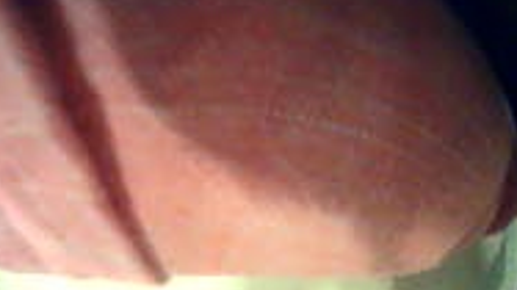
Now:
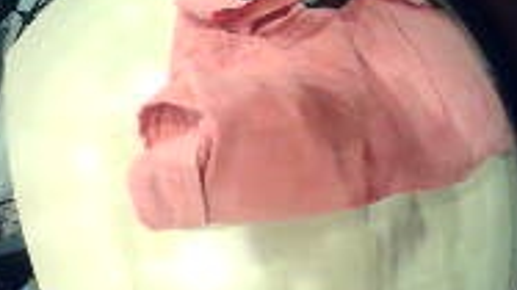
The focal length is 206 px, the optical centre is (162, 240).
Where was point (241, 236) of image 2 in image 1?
[260, 283]
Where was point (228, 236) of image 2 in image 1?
[228, 280]
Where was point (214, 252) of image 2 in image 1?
out of view
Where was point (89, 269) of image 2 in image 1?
out of view
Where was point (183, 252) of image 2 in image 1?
out of view
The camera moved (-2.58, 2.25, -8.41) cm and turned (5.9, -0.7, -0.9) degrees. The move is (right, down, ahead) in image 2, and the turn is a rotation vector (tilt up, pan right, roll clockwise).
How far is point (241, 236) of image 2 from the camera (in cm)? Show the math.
Match in image 1: (260, 283)
Lens distortion: too large to triangulate
Depth ≈ 14.1 cm
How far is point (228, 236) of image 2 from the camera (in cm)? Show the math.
Match in image 1: (228, 280)
Lens distortion: small
Corrected for the turn = (228, 280) rotated by (-5.9, 0.7, 0.9) degrees = (232, 304)
Shift in y = 304 - 236 = 68 px
Pixels from centre = 304 - 240 = 64 px
Depth = (focal length · move down - pixels from centre · move ahead) / shift = (206 · 2.25 - 64 · (-8.41)) / 68 = (463.5 - (-538.24)) / 68 = 1001.74 / 68 = 14.7 cm
